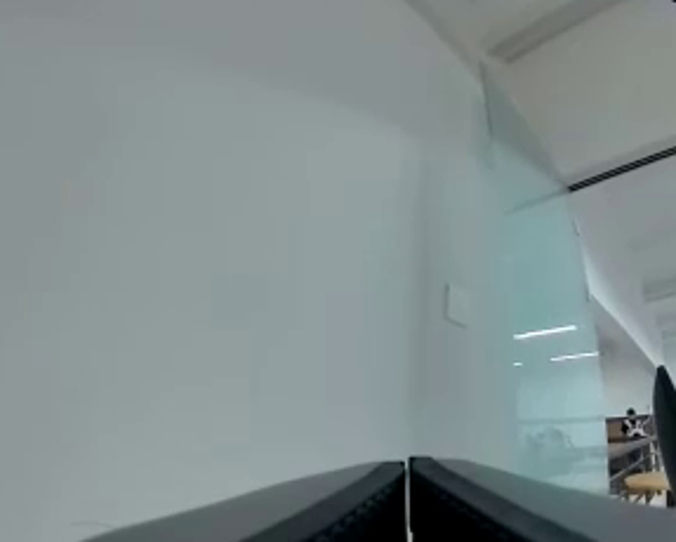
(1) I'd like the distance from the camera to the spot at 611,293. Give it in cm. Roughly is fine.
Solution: About 277 centimetres.
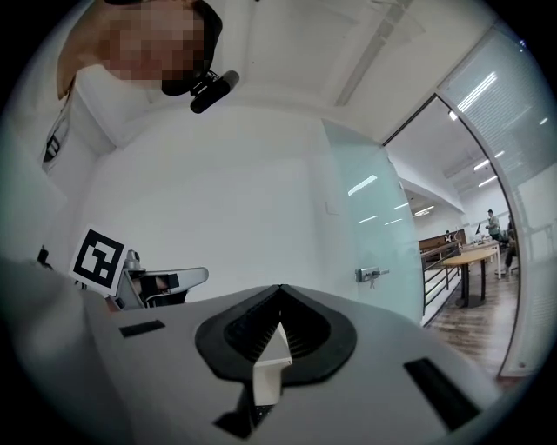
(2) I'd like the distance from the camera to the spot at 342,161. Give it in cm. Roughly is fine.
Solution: About 91 centimetres.
